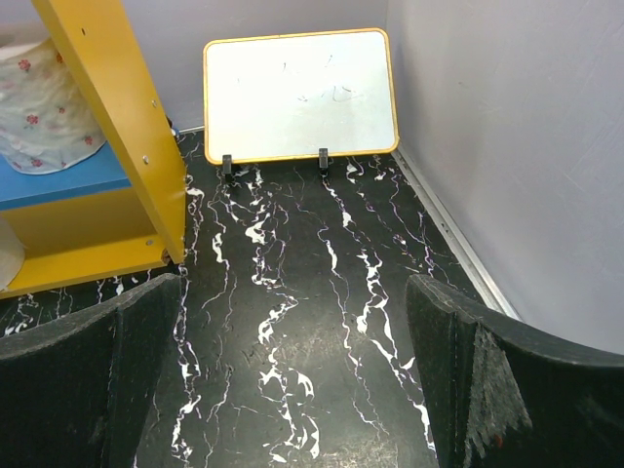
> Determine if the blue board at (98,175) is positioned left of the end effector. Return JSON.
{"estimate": true}
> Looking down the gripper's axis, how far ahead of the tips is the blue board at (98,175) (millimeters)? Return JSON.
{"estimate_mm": 222}
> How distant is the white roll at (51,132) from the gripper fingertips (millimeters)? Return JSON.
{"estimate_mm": 357}
